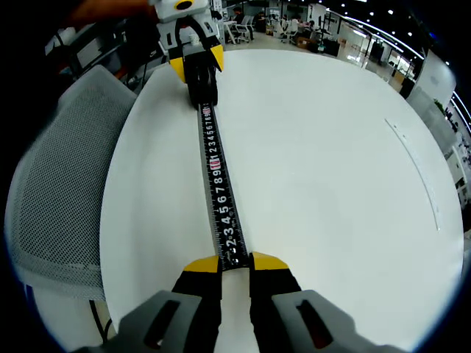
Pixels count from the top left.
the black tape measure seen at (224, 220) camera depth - 13 cm
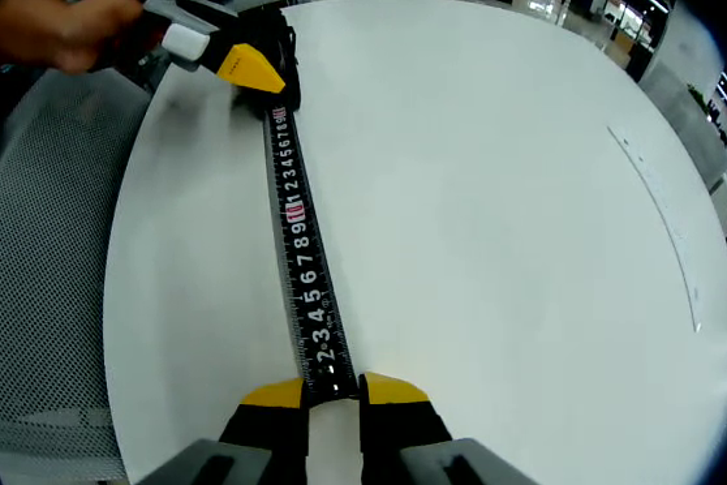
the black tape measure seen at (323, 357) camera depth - 12 cm
